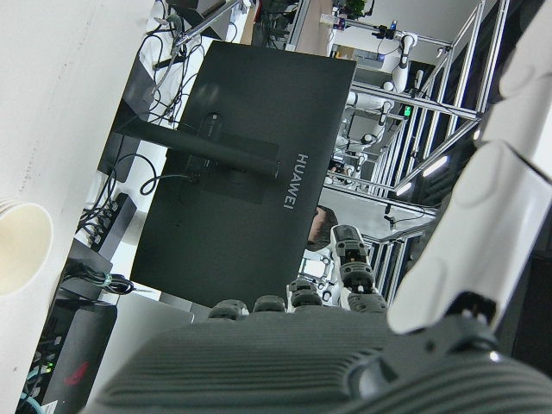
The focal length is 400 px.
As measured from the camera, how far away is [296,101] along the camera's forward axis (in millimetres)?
784

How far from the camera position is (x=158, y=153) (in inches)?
36.60

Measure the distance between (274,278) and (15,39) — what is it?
521 millimetres

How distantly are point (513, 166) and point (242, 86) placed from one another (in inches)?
30.48

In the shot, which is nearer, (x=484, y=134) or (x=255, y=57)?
(x=484, y=134)

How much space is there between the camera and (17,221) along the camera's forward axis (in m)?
0.356

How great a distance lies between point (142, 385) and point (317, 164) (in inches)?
27.14

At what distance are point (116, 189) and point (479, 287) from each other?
850 mm

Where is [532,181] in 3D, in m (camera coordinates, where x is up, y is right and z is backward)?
(0.006, 0.051, -0.080)

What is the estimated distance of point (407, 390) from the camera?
7.2cm

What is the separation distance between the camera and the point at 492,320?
0.250ft

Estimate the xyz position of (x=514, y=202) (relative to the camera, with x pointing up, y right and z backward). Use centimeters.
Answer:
(0.2, 4.7, -7.9)

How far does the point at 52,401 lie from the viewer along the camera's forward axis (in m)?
0.718

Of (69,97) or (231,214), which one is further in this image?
(231,214)

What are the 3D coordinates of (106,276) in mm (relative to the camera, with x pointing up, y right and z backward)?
(-125, -322, -755)

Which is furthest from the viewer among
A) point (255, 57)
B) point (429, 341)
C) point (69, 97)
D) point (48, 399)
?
point (255, 57)

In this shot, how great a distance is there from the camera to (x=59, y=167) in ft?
1.738

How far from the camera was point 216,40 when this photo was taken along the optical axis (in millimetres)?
842

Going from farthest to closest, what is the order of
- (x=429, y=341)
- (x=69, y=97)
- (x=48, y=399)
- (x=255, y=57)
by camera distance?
(x=255, y=57)
(x=48, y=399)
(x=69, y=97)
(x=429, y=341)

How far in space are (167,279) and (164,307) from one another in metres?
0.217

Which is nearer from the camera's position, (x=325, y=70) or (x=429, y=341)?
(x=429, y=341)

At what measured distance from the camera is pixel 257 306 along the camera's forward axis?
0.533 ft

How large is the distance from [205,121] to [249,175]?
148 mm
